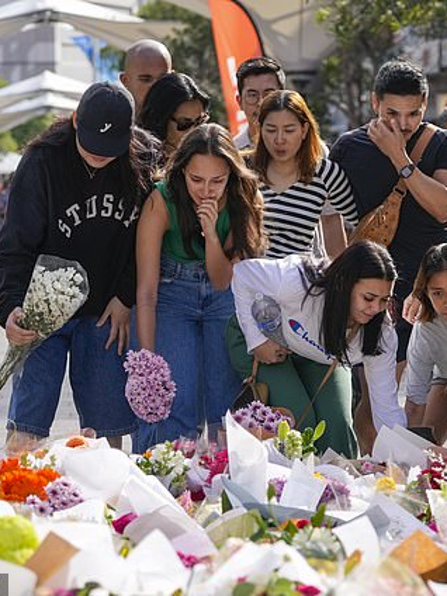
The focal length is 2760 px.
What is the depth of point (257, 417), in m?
9.616
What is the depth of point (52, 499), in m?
7.441
